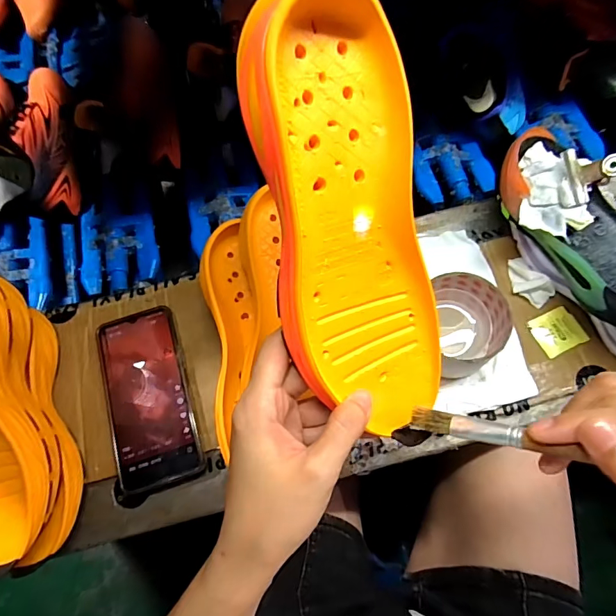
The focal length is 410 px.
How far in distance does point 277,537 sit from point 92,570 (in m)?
1.12

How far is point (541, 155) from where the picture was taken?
1.282ft

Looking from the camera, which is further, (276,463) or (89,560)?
(89,560)

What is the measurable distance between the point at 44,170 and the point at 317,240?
0.46 metres

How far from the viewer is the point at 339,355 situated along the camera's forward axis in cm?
23.9

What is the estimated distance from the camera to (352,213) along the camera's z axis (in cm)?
22.2

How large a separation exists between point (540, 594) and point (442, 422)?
0.895 ft

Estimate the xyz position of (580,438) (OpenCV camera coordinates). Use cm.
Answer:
(13.1, 6.3, 19.3)

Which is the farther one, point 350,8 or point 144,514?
point 144,514

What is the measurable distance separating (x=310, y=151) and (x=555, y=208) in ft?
0.95

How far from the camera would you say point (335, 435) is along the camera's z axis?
215mm

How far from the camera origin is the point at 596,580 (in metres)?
0.44

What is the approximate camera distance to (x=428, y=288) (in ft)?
0.81

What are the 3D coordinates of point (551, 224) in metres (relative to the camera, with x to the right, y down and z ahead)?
(0.227, -0.077, 0.381)

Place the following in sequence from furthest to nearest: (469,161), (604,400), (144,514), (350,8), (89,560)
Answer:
(89,560), (469,161), (144,514), (604,400), (350,8)

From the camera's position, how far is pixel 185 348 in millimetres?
421

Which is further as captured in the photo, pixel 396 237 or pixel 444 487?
pixel 444 487

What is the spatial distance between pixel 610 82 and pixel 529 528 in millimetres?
523

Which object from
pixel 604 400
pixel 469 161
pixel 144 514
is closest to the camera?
pixel 604 400

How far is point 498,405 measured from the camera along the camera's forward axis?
14.55 inches

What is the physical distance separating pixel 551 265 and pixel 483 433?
0.750 feet

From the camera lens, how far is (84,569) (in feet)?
3.40

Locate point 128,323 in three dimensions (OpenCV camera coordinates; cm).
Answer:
(-17.8, 1.6, 42.0)
